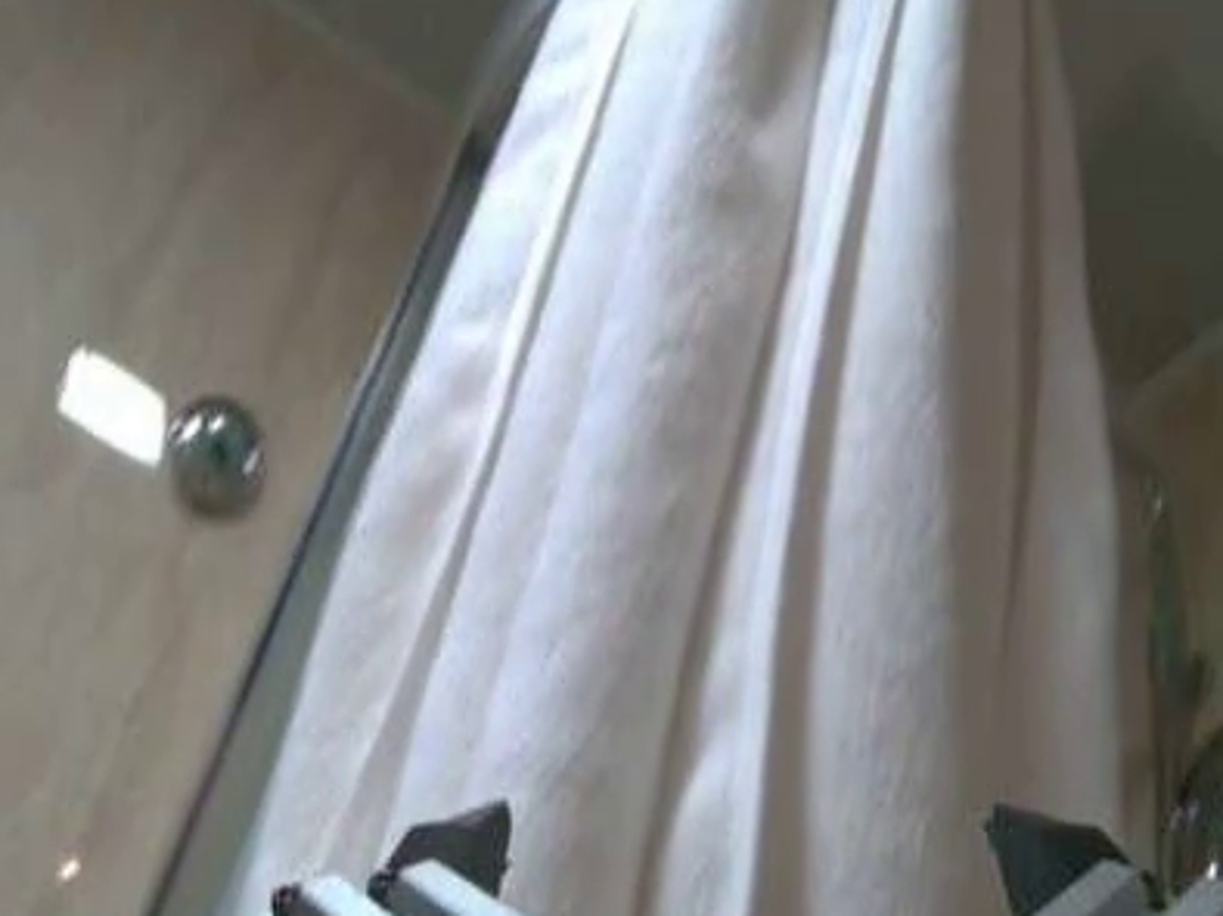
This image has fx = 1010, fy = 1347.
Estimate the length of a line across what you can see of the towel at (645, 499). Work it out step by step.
Real size ≈ 29.3 cm
Opposite edges: (391, 428), (1112, 630)
Apparent size = √((1112 − 391)² + (630 − 428)²) = 749 px
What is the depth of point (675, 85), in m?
0.39
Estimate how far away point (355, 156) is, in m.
1.26
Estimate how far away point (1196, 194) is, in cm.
112.1
